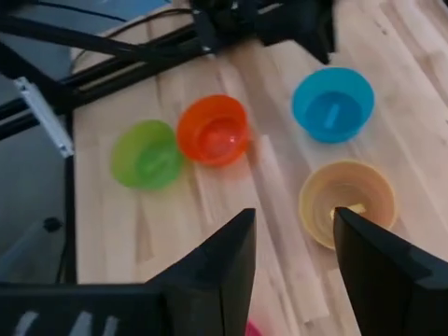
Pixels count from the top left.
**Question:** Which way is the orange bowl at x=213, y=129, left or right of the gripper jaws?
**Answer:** left

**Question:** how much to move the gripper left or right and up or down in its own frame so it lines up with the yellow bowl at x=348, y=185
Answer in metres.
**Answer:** 0.102 right, then 0.117 down

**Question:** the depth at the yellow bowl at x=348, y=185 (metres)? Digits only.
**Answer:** 0.430

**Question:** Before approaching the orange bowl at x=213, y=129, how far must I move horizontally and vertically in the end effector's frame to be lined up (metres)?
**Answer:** 0.108 left, then 0.064 down

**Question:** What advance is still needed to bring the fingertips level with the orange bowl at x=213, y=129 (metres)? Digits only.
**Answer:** 0.415

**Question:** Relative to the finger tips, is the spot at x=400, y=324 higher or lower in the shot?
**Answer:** lower

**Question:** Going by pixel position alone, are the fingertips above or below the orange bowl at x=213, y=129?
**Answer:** below

